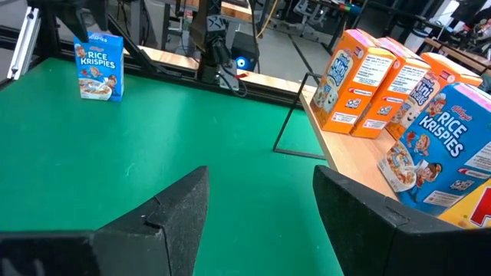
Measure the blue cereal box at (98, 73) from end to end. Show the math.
Physical size ≈ 12.4 cm
Opposite edges: (98, 34), (98, 99)
Size in pixels = 99 − 34 = 65 px
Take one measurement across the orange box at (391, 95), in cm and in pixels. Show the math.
Physical size ≈ 11.3 cm
Opposite edges: (381, 130), (405, 48)
Size in pixels = √((405 − 381)² + (130 − 48)²) = 85 px
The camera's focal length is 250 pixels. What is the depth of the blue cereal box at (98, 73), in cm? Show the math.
Distance = focal length × physical size / size in pixels = 250 × 12.4 / 65 = 47.7 cm
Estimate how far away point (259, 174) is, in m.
0.47
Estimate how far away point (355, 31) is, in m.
0.33
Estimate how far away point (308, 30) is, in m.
4.66
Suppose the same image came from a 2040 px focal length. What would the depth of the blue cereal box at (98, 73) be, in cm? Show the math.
Distance = focal length × physical size / size in pixels = 2040 × 12.4 / 65 = 389.2 cm
